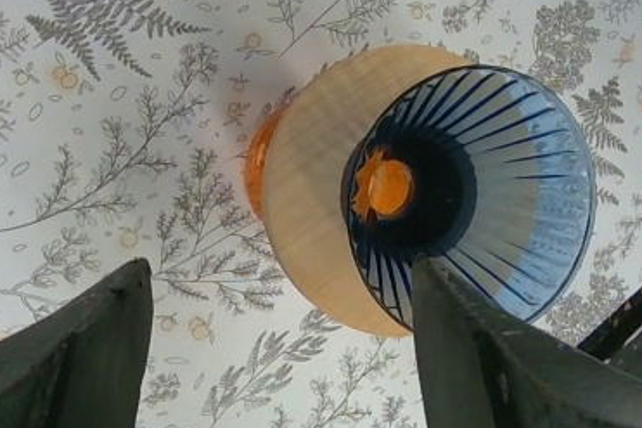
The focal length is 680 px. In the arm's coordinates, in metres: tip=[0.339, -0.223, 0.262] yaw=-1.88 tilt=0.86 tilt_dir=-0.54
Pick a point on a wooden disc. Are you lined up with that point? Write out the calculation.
Wooden disc: at (331, 116)
Spot straight below the gripper: (173, 205)
Error right in the picture: about 0.048 m
Error up in the picture: about 0.043 m
Picture right, in the arm's axes = (cos(yaw), sin(yaw)) = (cos(-1.88), sin(-1.88)) = (-0.304, -0.953)
Picture up, in the arm's axes = (-sin(yaw), cos(yaw)) = (0.953, -0.304)
Move = error right * picture right + error up * picture up = 0.048 * (-0.304, -0.953) + 0.043 * (0.953, -0.304) = (0.026, -0.059) m
Target = tip + move = (0.339, -0.223) + (0.026, -0.059) = (0.365, -0.282) m
Distance to move = sqrt(0.026^2 + (-0.059)^2) = 0.064 m
Lined up (within 0.02 m)? 0.064 >= 0.02, so no
